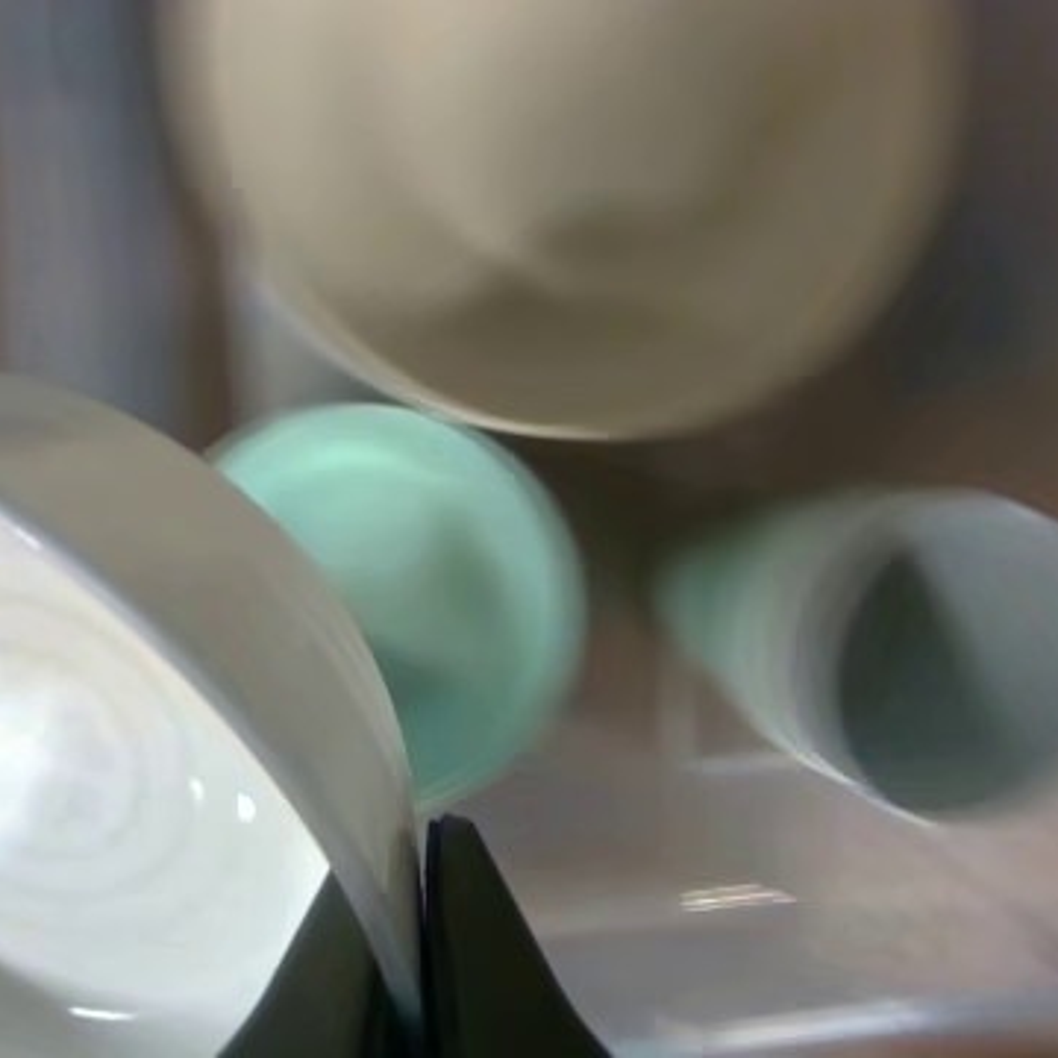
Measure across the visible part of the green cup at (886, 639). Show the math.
Physical size ≈ 7.6 cm
Opposite edges: (821, 771), (960, 492)
Apparent size = sqrt((960 - 821)^2 + (771 - 492)^2) = 312 px
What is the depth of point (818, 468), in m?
0.347
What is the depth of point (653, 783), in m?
0.349
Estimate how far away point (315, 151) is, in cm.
28.8
